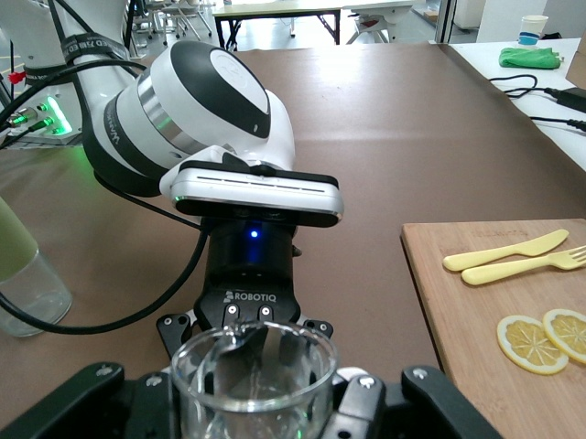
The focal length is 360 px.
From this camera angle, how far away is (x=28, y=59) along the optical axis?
27.58 inches

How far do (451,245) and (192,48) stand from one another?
0.36 m

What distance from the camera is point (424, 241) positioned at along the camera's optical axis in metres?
0.45

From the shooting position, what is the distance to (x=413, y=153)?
65.6cm

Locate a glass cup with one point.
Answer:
(255, 378)

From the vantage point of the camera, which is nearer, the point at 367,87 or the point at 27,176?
the point at 27,176

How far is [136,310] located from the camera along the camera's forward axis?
0.41 meters

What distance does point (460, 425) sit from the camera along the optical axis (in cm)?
8.9

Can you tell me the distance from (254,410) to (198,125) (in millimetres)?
223

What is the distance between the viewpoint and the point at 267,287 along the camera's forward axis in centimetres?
23.6

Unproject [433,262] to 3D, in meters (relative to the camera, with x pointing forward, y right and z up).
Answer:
(0.416, 0.163, -0.049)

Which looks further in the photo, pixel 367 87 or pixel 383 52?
pixel 383 52

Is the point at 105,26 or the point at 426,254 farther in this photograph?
the point at 426,254

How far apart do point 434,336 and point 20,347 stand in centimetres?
43.8

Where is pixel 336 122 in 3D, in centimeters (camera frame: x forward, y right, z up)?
(78.1, 9.1, 21.9)

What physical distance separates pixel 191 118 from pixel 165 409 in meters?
0.21

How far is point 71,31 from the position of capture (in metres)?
0.34

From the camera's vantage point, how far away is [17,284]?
35.6cm
